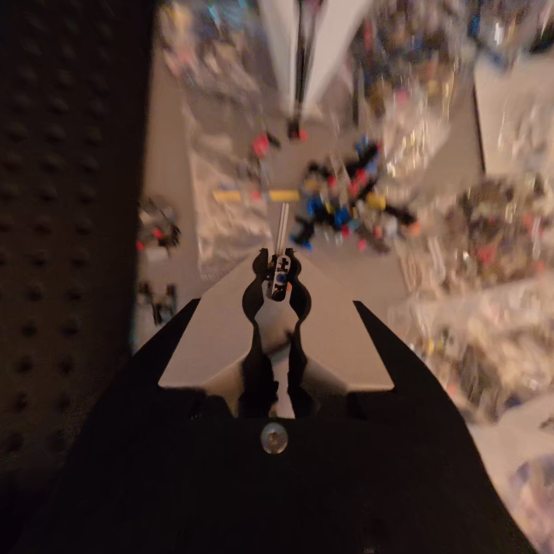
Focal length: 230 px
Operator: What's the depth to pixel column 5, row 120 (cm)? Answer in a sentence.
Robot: Measured from the camera, pixel column 5, row 120 is 15.8 centimeters away.
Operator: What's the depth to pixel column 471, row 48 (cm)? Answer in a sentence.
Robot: Measured from the camera, pixel column 471, row 48 is 25.3 centimeters away.
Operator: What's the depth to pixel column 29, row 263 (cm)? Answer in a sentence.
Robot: Measured from the camera, pixel column 29, row 263 is 14.8 centimeters away.
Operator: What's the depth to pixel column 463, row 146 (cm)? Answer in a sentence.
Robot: Measured from the camera, pixel column 463, row 146 is 24.2 centimeters away.
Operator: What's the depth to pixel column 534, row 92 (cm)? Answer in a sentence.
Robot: Measured from the camera, pixel column 534, row 92 is 26.3 centimeters away.
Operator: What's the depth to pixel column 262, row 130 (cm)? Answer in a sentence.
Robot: Measured from the camera, pixel column 262, row 130 is 20.8 centimeters away.
